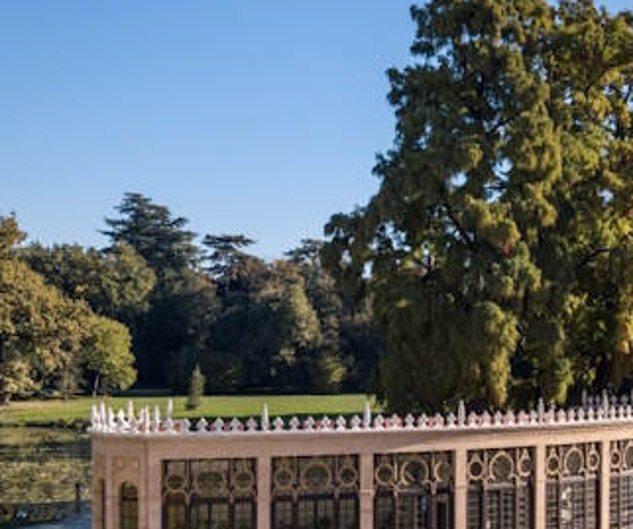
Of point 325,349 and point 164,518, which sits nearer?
point 164,518

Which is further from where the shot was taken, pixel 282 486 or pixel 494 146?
pixel 494 146

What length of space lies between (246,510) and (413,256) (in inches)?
378

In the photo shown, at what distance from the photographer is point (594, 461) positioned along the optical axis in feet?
81.4

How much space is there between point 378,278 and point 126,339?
1797 inches

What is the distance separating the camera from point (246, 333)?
75782 millimetres

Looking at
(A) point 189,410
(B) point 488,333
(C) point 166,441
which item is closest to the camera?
(C) point 166,441

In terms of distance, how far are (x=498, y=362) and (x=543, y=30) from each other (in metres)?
10.2

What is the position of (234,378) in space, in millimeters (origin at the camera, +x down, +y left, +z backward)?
(8732, 6204, -74111)

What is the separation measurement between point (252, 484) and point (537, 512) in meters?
7.41

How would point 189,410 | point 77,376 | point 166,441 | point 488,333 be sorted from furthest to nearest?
point 77,376
point 189,410
point 488,333
point 166,441

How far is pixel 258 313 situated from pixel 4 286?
93.4 ft

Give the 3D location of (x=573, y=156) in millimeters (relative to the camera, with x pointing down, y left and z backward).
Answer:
(-3065, -7277, -27267)

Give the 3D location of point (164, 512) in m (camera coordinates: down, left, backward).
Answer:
(5.37, 3.29, -20.92)

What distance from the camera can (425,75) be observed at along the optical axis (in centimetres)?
2700

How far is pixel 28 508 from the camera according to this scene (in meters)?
35.7

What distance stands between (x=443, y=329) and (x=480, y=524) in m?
5.36

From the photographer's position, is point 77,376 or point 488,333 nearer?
point 488,333

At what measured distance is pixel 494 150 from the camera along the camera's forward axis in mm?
26179

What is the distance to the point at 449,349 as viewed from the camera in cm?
2554

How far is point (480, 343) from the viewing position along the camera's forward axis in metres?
24.7

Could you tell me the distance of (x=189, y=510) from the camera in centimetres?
2098

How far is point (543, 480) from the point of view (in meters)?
23.6
